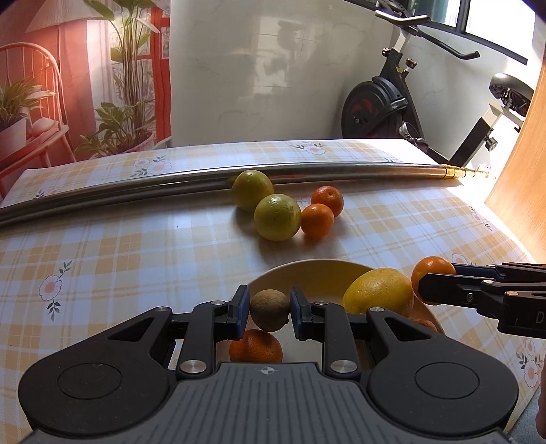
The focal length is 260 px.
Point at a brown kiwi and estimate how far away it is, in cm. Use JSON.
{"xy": [269, 309], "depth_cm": 13.0}
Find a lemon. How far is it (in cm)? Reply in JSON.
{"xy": [377, 295], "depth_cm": 16.6}
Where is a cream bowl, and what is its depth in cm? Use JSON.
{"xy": [307, 273], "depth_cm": 21.3}
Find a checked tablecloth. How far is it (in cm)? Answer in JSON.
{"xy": [119, 246], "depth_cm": 23.6}
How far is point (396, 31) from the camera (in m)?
1.046
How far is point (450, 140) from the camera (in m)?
0.974
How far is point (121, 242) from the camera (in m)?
0.240
